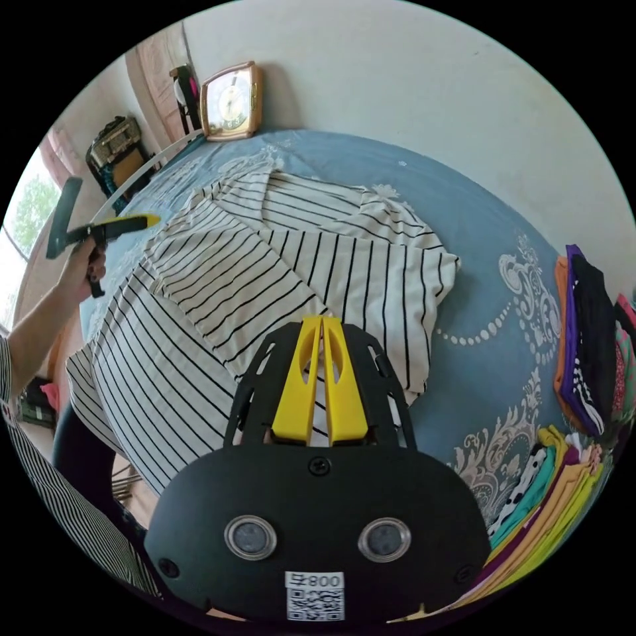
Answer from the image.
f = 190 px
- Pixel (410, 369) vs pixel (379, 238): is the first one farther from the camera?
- Nope
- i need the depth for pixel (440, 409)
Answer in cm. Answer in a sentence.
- Measured from the camera, pixel (440, 409) is 26.6 cm away.
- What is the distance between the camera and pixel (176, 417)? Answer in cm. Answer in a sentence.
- From the lens, pixel (176, 417) is about 27.4 cm away.
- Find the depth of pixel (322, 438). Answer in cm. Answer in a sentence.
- The estimated depth of pixel (322, 438) from the camera is 25.4 cm.
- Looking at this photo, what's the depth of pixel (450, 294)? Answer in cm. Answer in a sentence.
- In this image, the depth of pixel (450, 294) is roughly 33.8 cm.
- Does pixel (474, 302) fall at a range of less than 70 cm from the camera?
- Yep
